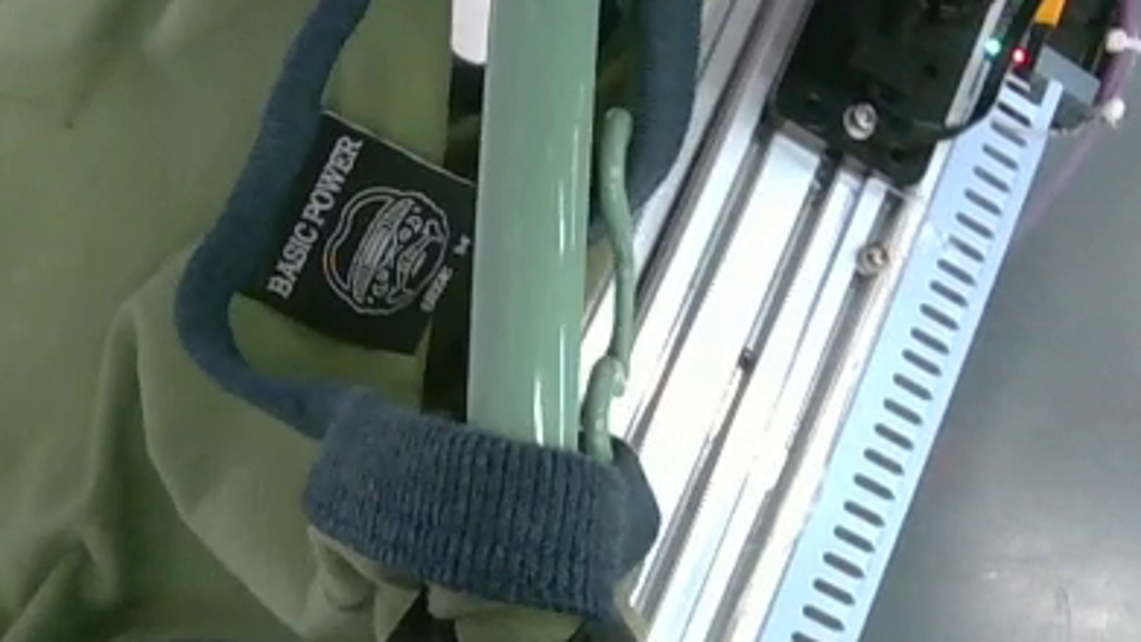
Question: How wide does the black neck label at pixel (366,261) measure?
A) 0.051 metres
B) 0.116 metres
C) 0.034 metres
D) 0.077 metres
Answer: C

